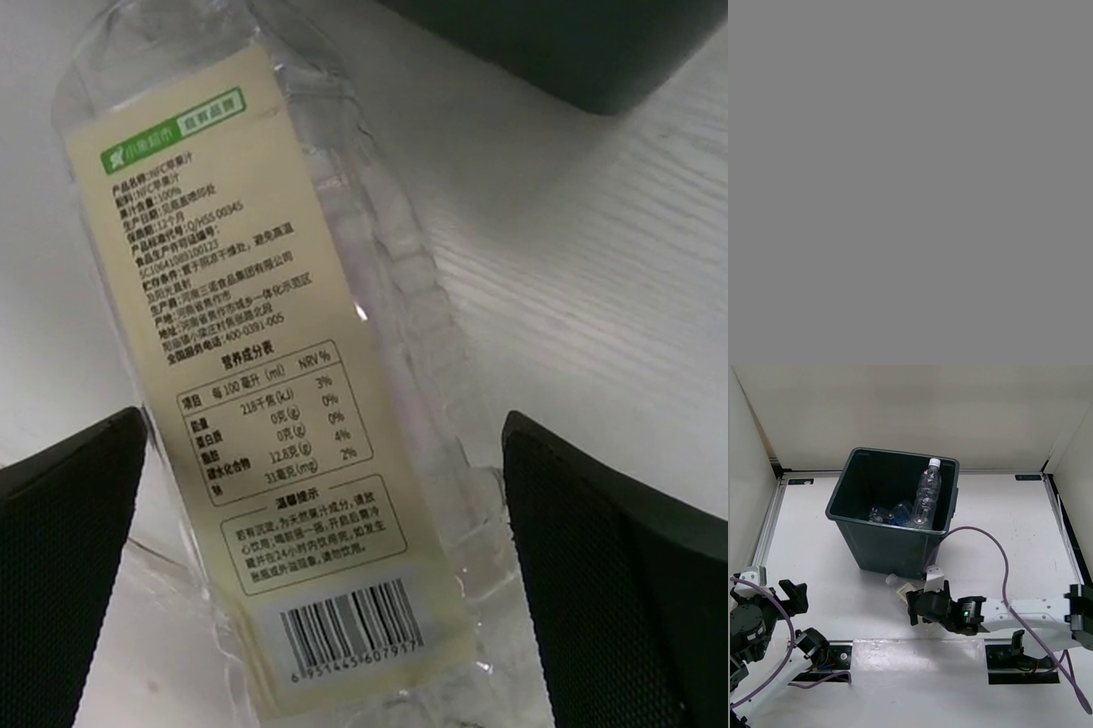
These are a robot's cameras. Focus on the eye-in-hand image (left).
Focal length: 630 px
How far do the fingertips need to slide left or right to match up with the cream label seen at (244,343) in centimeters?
Left: 1.5 cm.
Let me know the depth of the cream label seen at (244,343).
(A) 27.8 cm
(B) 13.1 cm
(B) 13.1 cm
